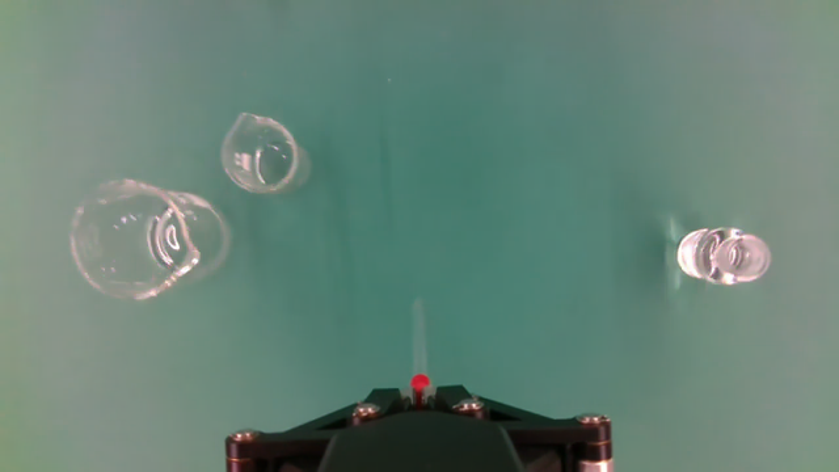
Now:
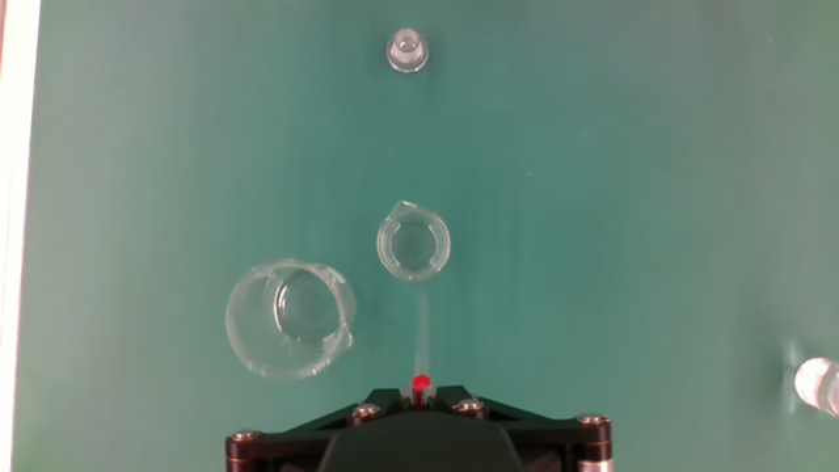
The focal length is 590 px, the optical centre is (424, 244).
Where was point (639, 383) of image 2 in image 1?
[519, 275]
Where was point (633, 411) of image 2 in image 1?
[517, 302]
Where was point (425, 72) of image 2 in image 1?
out of view
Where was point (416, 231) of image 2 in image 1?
[279, 148]
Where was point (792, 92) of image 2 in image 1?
out of view
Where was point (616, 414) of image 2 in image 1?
[500, 308]
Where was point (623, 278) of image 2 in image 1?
[493, 172]
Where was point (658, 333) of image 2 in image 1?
[534, 223]
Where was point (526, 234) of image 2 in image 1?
[391, 138]
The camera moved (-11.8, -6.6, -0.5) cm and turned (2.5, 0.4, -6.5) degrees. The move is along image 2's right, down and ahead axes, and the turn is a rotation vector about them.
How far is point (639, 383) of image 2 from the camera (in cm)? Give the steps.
In image 1: (519, 275)
Lens distortion: small
Corrected for the turn = (519, 275) rotated by (-2.5, -0.4, 6.5) degrees = (510, 311)
Disparity in x = 510 - 639 = -129 px
Pixels from centre = 510 - 424 = 86 px
Depth = (focal length * move right - pixels from centre * move ahead) / disparity = (590 * (-11.8) - 86 * (-0.5)) / (-129) = (-6962 - (-43)) / (-129) = -6919 / (-129) = 53.6 cm
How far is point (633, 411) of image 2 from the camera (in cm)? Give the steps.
In image 1: (517, 302)
Lens distortion: small
Corrected for the turn = (517, 302) rotated by (-2.5, -0.4, 6.5) degrees = (505, 338)
Disparity in x = 505 - 633 = -128 px
Pixels from centre = 505 - 424 = 81 px
Depth = (focal length * move right - pixels from centre * move ahead) / disparity = (590 * (-11.8) - 81 * (-0.5)) / (-128) = (-6962 - (-40.5)) / (-128) = -6921.5 / (-128) = 54.1 cm
